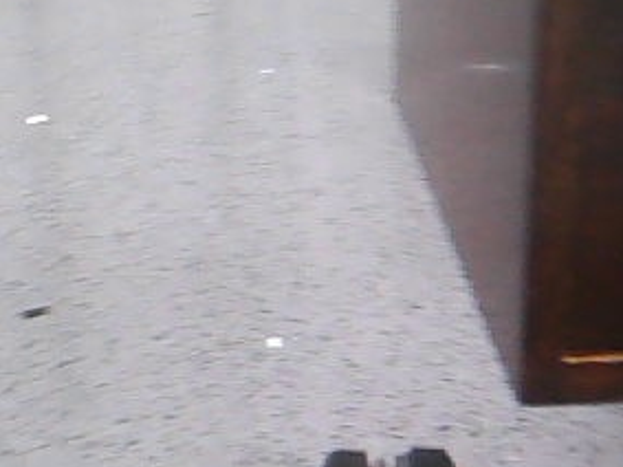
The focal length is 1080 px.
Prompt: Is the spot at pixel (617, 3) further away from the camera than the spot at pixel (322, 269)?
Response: no

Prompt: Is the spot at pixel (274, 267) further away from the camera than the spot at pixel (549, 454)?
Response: yes

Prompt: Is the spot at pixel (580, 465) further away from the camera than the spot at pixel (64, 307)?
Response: no

